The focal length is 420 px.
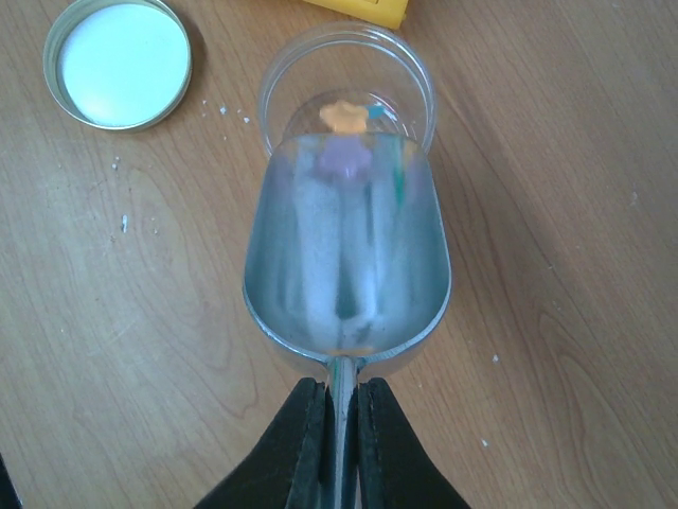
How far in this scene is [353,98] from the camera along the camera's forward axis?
21.8 centimetres

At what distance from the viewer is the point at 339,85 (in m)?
0.217

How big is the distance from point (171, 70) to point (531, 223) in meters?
0.235

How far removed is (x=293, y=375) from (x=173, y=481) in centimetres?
9.1

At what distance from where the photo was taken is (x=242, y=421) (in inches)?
9.32

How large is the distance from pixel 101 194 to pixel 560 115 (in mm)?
282

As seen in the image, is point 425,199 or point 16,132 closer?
point 425,199

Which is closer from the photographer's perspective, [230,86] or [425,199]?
[425,199]

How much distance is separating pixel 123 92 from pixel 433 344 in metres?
0.237

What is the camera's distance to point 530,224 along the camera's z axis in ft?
0.810

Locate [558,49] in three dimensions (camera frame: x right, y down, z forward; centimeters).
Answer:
(13.6, -12.7, 25.5)

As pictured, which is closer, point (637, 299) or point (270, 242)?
point (270, 242)

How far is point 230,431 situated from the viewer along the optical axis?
236 millimetres

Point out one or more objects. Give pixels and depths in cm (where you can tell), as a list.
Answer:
- metal scoop (344, 265): 11.3 cm
- clear plastic jar (415, 85)

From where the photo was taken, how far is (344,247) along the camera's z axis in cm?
11.5

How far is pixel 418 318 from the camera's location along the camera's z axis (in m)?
0.104

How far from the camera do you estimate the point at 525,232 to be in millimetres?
246

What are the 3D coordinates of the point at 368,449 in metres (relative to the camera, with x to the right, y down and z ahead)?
(0.004, 0.031, 0.065)
